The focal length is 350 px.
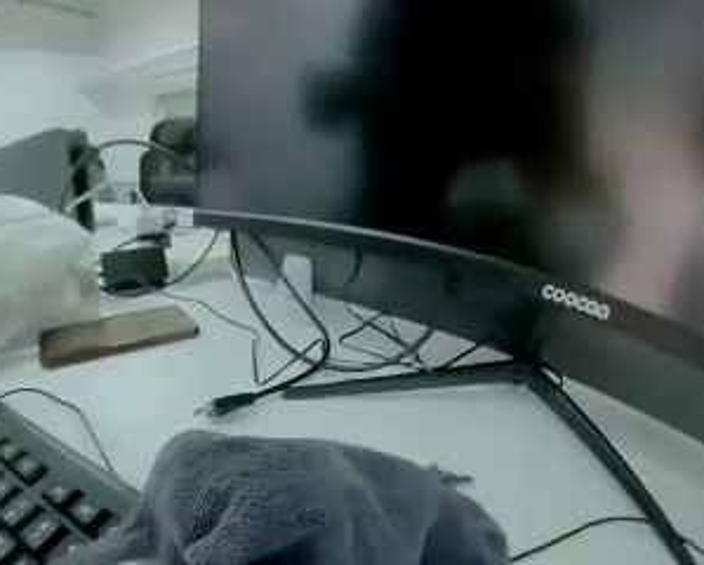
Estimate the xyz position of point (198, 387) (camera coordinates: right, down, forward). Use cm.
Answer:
(-11.2, 7.7, 24.3)

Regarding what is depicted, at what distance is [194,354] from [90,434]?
4.97 inches

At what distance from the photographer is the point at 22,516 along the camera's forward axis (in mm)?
83

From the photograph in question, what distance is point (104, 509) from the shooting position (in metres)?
0.103

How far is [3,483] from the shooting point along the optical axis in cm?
9.2

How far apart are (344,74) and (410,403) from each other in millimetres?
241

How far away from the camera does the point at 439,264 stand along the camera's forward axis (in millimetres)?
256

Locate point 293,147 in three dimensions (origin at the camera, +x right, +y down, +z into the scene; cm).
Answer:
(-4.0, -10.3, 27.5)

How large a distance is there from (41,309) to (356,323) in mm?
326

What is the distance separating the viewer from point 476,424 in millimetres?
265

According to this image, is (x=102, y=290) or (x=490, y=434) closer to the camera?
(x=490, y=434)

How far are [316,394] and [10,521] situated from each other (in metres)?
0.215

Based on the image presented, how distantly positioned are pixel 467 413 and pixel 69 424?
0.974ft

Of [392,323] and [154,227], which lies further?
[154,227]

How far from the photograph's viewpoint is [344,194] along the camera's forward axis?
0.269m

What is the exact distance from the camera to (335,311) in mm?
422

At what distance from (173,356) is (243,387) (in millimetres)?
78

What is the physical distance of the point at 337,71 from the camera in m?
0.254

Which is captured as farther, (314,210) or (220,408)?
(314,210)

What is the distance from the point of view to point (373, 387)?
27.7cm

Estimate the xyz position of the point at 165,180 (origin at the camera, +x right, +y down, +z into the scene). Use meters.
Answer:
(-0.839, -0.533, 1.570)

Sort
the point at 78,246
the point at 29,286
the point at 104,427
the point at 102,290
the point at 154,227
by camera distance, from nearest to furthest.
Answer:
the point at 104,427 → the point at 29,286 → the point at 78,246 → the point at 102,290 → the point at 154,227

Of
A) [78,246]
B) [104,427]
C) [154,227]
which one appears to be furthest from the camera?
[154,227]
